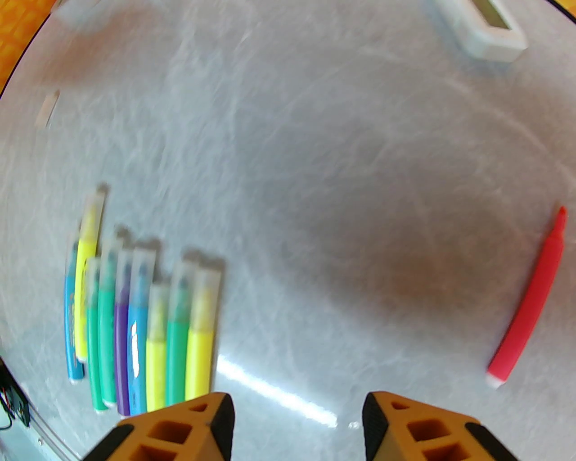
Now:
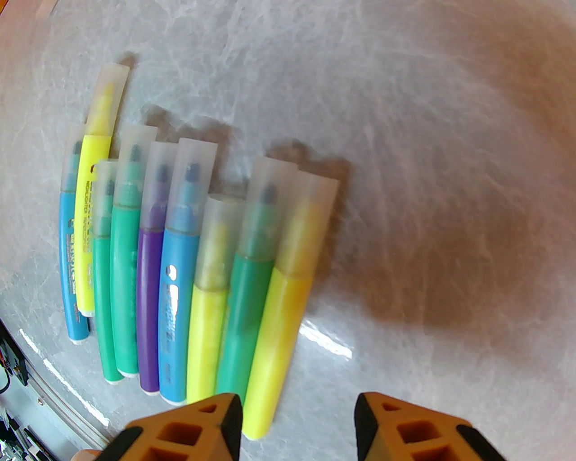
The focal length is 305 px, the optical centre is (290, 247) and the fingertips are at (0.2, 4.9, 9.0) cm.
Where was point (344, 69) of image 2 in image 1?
[224, 198]
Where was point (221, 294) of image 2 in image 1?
[162, 344]
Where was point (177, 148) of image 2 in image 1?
[133, 254]
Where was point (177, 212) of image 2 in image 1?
[135, 293]
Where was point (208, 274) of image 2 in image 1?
[154, 332]
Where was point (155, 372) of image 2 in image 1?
[127, 400]
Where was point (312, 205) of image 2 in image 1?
[206, 288]
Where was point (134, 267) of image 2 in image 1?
[112, 328]
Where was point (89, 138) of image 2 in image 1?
[82, 242]
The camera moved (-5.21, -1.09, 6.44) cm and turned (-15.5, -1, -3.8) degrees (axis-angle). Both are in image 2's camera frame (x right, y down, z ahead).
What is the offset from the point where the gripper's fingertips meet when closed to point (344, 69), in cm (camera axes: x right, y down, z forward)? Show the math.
In image 1: (224, 198)
Lens distortion: too large to triangulate
Depth by eye ≈ 9.5 cm
Right of the camera ≈ 2.0 cm
Down from the camera ≈ -6.5 cm
Offset = (right, down, depth) - fingertips = (2.0, -6.5, 9.5) - (0.2, 4.9, 9.0) = (1.8, -11.4, 0.5) cm
Between the fingers? no
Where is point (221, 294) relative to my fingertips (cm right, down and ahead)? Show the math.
In image 1: (162, 344)
Lens distortion: too large to triangulate
Depth by eye ≈ 11.5 cm
Right of the camera = (x - centre x) * depth / focal length = (221 - 290) * 11.5 / 305 = -2.6 cm
Down from the camera = (y - centre y) * depth / focal length = (294 - 247) * 11.5 / 305 = 1.8 cm
Offset = (right, down, depth) - fingertips = (-2.6, 1.8, 11.5) - (0.2, 4.9, 9.0) = (-2.8, -3.1, 2.5) cm
Between the fingers? no
